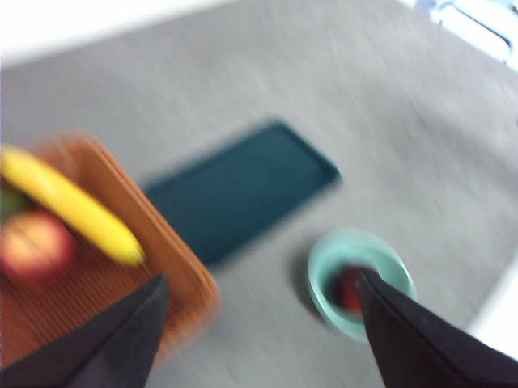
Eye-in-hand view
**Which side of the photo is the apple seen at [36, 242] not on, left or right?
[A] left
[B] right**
B

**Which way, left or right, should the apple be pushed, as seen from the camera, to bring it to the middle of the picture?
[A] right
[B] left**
A

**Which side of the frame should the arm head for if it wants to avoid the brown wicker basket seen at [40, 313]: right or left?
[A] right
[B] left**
A

